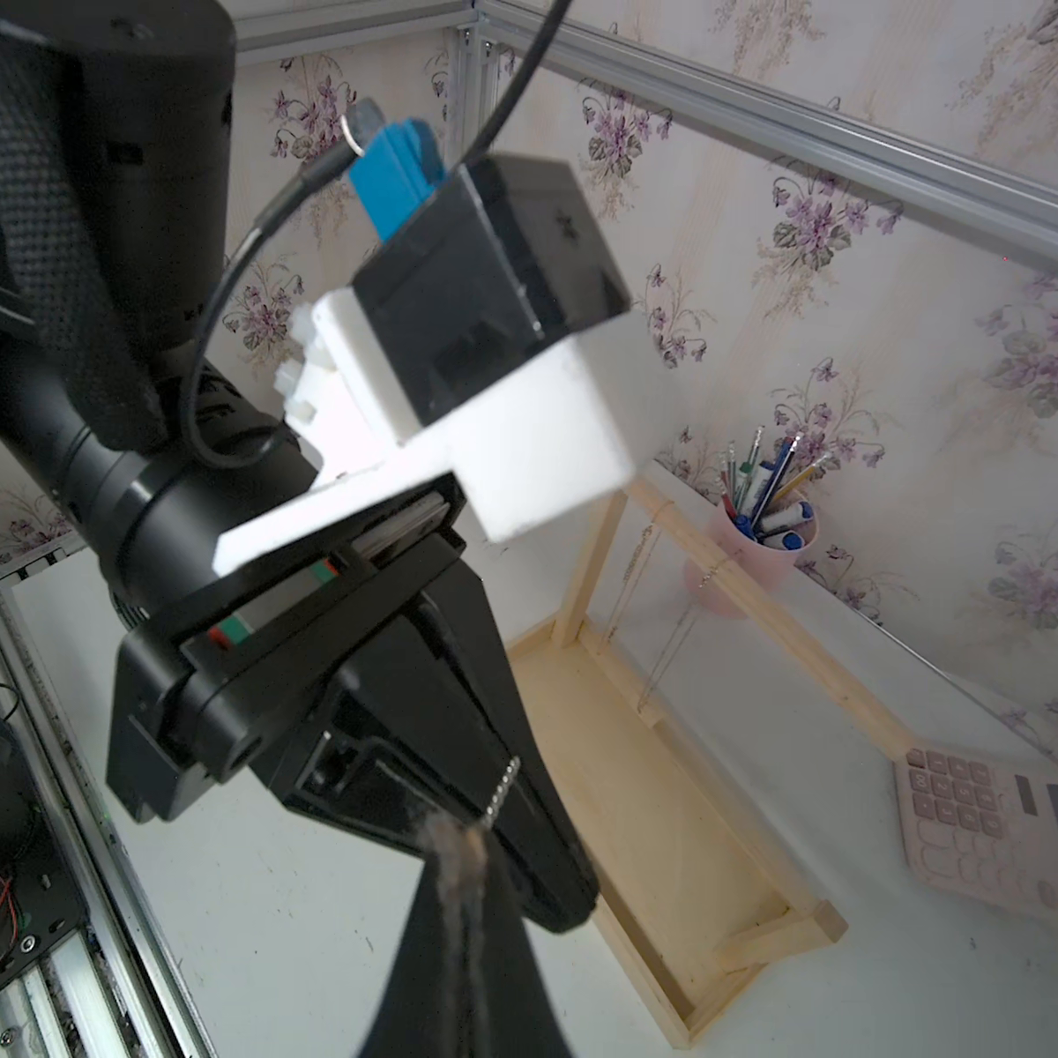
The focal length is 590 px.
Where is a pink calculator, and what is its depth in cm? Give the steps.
Position in the image: (1003, 828)
Opposite edges: (991, 902), (1026, 766)
Size in the image = sqrt((1026 - 991)^2 + (902 - 766)^2) = 140 px
Actual size: about 12.6 cm
Depth = focal length * actual size / size in the image = 590 * 12.6 / 140 = 53.1 cm
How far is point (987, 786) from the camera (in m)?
0.535
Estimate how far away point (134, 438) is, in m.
0.142
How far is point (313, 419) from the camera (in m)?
0.124
